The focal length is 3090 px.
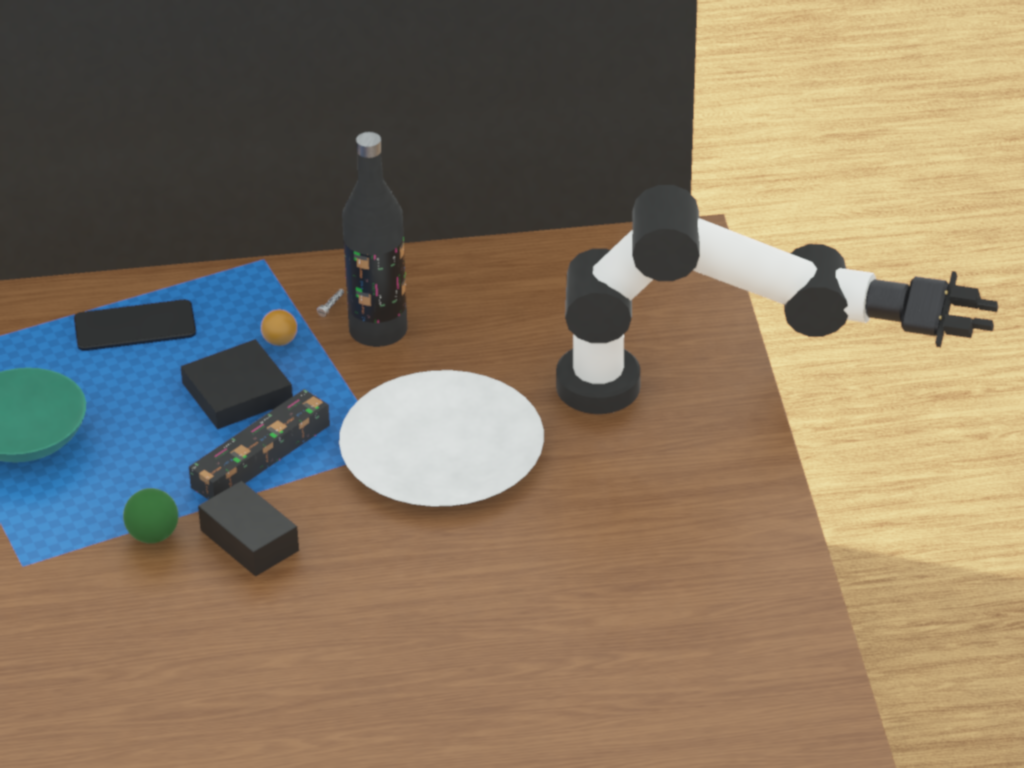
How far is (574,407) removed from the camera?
3862 mm

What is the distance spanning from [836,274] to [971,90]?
2087 millimetres

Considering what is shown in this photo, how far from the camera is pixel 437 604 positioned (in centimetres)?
360.9

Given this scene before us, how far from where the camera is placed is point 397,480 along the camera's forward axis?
3760mm

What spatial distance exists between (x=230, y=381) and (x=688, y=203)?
622mm

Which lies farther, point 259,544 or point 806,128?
point 806,128

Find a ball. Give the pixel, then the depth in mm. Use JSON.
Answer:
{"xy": [279, 327], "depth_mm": 3939}

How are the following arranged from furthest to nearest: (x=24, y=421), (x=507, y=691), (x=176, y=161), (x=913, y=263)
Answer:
(x=913, y=263) > (x=176, y=161) > (x=24, y=421) > (x=507, y=691)

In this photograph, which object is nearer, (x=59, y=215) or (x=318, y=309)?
(x=318, y=309)

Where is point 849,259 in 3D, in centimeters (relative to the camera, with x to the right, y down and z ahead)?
(59.6, -22.0, 544.8)

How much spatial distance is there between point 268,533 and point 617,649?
1.439ft

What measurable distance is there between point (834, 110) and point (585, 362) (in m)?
2.078

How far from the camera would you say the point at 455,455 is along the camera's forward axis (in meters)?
3.800

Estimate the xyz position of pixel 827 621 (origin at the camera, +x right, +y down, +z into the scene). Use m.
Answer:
(0.366, 0.275, 3.580)

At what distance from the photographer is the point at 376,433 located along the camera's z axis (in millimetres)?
3827

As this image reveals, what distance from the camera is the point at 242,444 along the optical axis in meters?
3.770

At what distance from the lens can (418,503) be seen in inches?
146.20

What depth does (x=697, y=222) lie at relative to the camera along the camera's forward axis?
3.729 m
